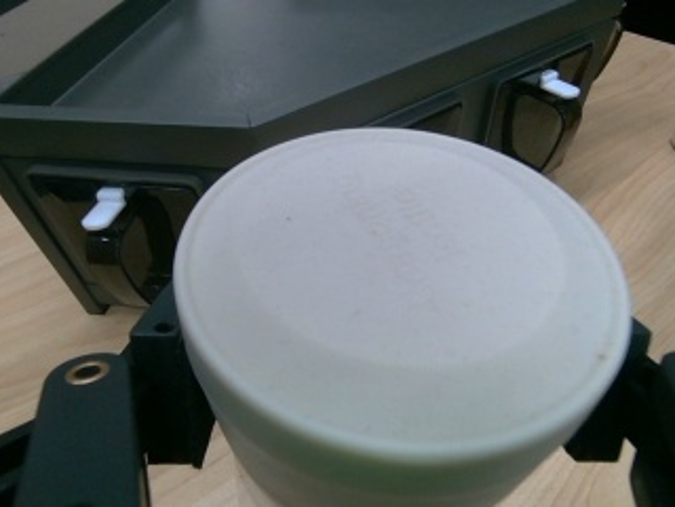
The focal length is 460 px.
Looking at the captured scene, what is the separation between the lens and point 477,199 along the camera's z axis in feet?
0.275

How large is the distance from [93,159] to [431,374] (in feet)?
0.590

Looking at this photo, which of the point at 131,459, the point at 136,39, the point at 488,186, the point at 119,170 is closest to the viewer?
the point at 131,459

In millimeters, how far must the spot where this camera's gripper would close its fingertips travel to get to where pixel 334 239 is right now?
39

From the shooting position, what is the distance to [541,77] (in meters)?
0.250

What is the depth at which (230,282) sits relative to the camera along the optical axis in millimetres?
69

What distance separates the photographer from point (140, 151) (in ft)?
0.589

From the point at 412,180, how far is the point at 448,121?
0.153m

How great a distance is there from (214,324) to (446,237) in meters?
0.040

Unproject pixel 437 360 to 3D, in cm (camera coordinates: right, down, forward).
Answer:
(1.3, 1.4, 6.1)

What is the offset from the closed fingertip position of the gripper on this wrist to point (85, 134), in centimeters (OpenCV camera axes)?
(-10.6, -5.4, 6.5)

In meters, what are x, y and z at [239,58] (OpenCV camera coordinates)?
(-0.056, -0.111, 0.256)

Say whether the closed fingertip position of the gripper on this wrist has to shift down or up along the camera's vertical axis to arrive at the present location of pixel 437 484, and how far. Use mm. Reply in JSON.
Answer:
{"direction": "down", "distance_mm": 21}

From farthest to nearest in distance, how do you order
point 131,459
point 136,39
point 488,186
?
point 136,39
point 488,186
point 131,459

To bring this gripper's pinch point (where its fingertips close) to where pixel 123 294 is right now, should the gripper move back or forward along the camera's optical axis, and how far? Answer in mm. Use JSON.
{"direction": "forward", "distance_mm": 94}

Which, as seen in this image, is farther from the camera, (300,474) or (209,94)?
(209,94)

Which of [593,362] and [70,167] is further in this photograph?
[70,167]

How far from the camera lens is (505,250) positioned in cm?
7.5

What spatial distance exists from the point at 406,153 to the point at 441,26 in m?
0.223

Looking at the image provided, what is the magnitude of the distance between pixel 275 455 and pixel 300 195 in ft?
0.143

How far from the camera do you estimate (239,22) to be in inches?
11.65

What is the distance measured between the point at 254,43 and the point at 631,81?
395 millimetres

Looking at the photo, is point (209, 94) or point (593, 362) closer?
point (593, 362)

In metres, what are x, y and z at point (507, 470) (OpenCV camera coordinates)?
(0.021, 0.027, 0.058)

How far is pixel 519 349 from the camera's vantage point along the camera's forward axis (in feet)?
0.206

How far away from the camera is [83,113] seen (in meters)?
0.176

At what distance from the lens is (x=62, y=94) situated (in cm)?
22.9
